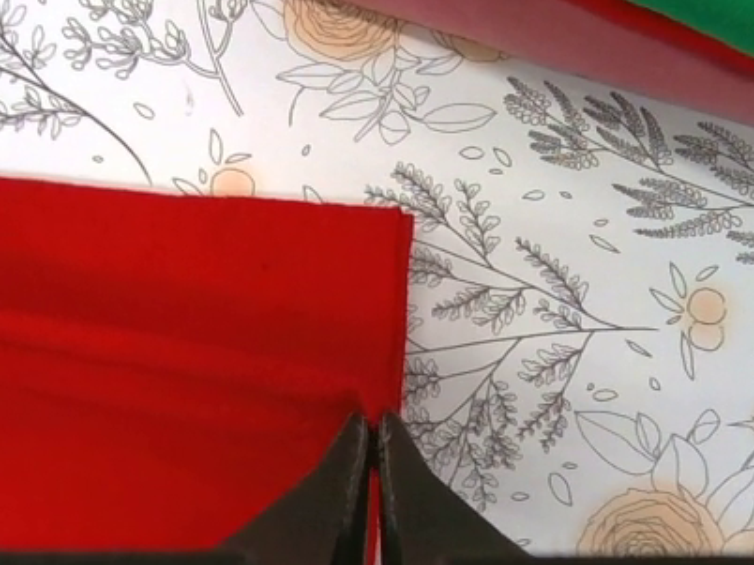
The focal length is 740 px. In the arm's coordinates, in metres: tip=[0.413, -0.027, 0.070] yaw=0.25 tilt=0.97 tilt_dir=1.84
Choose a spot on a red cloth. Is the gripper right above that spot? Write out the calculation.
Red cloth: at (27, 365)
Where the gripper would land: (383, 424)
Gap right in the image ≈ -0.099 m
Gap up in the image ≈ 0.016 m
Image right, in the arm's axes = (cos(yaw), sin(yaw)) = (cos(0.25), sin(0.25)) = (0.969, 0.247)
Image up, in the arm's axes = (-sin(yaw), cos(yaw)) = (-0.247, 0.969)
Move = gap right * image right + gap up * image up = -0.099 * (0.969, 0.247) + 0.016 * (-0.247, 0.969) = (-0.100, -0.009) m
Target = tip + move = (0.413, -0.027) + (-0.100, -0.009) = (0.313, -0.036) m
Length of the move = sqrt((-0.100)^2 + (-0.009)^2) = 0.100 m
Lined up (within 0.02 m)? 0.100 >= 0.02, so no
